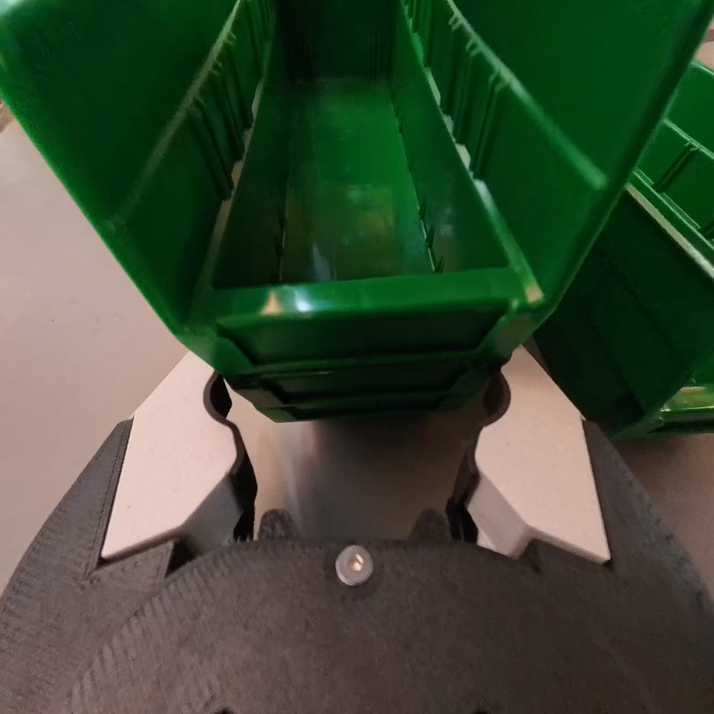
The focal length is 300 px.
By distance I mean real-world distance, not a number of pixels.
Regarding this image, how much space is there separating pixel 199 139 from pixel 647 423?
0.624ft

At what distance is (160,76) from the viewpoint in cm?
7.1

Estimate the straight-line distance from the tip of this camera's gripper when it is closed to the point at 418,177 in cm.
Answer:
9.1

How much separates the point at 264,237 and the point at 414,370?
0.089m

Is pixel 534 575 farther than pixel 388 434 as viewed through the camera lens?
No

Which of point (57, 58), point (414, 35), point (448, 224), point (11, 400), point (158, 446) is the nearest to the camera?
point (57, 58)

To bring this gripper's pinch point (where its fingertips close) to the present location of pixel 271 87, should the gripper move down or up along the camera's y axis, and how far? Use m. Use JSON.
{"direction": "up", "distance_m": 0.131}

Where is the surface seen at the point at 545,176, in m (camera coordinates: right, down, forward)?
(0.045, -0.043, 0.071)

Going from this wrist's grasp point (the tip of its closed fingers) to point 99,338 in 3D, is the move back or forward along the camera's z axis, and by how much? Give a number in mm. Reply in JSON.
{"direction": "forward", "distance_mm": 70}

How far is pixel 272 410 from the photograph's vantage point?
5.05 inches

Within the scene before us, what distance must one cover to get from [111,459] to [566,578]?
0.097m

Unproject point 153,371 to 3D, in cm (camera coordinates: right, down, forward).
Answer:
(-13.9, 1.0, 20.4)

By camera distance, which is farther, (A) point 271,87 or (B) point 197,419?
(A) point 271,87

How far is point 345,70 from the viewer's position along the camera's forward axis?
0.241 metres

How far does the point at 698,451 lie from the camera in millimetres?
160

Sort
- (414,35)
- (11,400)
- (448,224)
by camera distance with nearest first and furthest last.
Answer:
(448,224)
(414,35)
(11,400)

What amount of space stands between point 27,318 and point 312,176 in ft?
0.828

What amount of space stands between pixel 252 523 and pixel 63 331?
21.3 cm

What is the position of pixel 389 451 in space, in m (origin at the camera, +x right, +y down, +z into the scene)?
(0.019, 0.053, 0.169)

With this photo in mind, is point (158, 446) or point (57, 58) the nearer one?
point (57, 58)

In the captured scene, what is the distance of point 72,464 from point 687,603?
0.254 metres

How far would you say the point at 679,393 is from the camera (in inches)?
4.87

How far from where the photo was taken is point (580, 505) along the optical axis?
0.062 m

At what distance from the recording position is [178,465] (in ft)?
0.229

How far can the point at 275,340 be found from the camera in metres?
0.085

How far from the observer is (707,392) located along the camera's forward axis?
12.4cm

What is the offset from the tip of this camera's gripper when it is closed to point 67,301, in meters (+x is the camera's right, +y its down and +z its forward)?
(-0.236, -0.029, 0.092)
